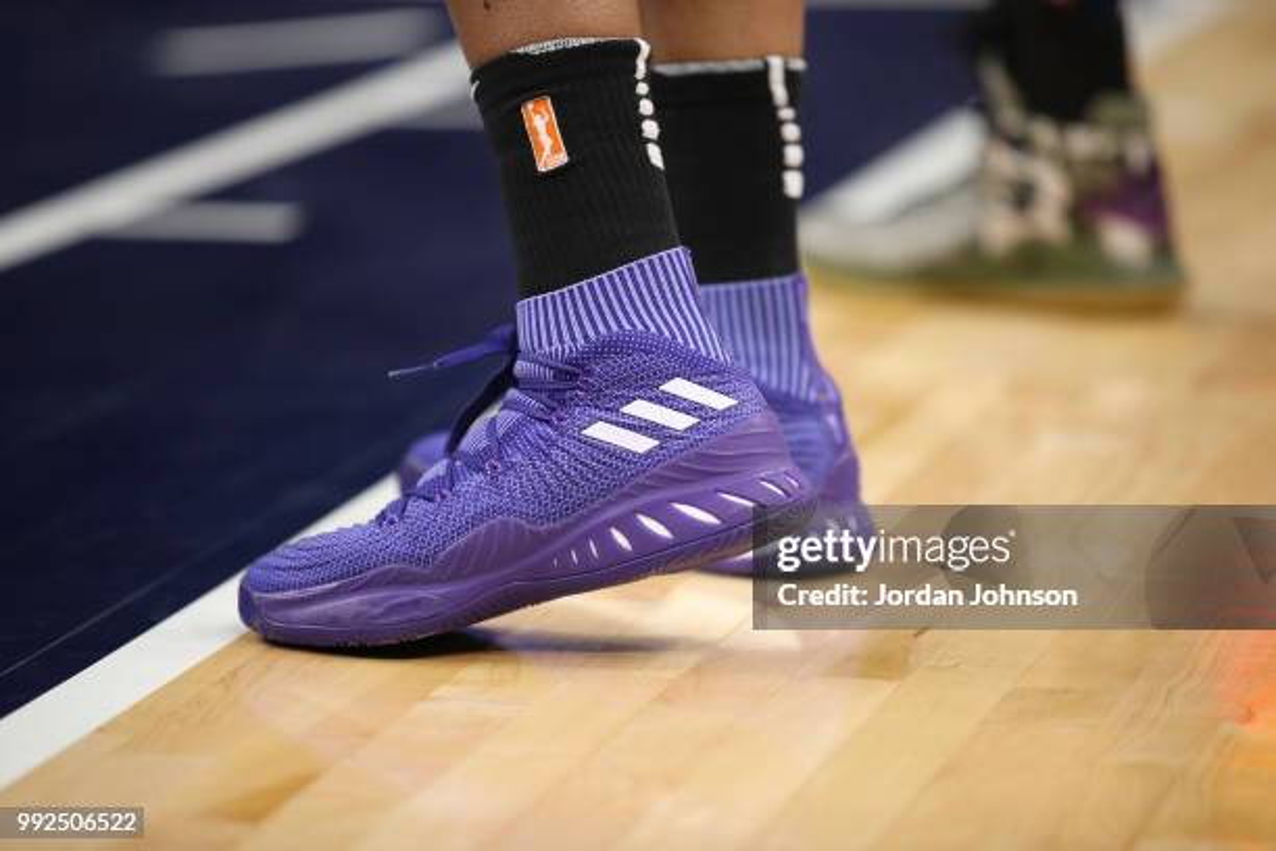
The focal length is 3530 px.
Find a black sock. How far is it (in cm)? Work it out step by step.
Position in the image: (578, 159)
Edges: (557, 42), (595, 274)
Size in the image = √((595 - 557)² + (274 - 42)²) = 235 px
True size ≈ 12.0 cm
Distance from the camera = focal length · true size / size in the image = 3530 · 12.0 / 235 = 180.3 cm
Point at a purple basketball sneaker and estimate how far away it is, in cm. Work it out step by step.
Position in the image: (557, 476)
Edges: (265, 635), (741, 372)
Size in the image = √((741 - 265)² + (635 - 372)²) = 544 px
True size ≈ 28.0 cm
Distance from the camera = focal length · true size / size in the image = 3530 · 28.0 / 544 = 181.7 cm
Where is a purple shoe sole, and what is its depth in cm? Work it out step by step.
Position in the image: (557, 553)
Edges: (265, 637), (803, 478)
Size in the image = √((803 - 265)² + (637 - 478)²) = 561 px
True size ≈ 28.9 cm
Distance from the camera = focal length · true size / size in the image = 3530 · 28.9 / 561 = 181.8 cm
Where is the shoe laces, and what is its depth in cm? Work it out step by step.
Position in the image: (499, 386)
Edges: (384, 524), (541, 353)
Size in the image = √((541 - 384)² + (524 - 353)²) = 232 px
True size ≈ 12.1 cm
Distance from the camera = focal length · true size / size in the image = 3530 · 12.1 / 232 = 184.1 cm
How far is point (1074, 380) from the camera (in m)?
2.397
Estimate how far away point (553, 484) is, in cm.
181.8
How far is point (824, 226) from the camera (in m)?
2.827
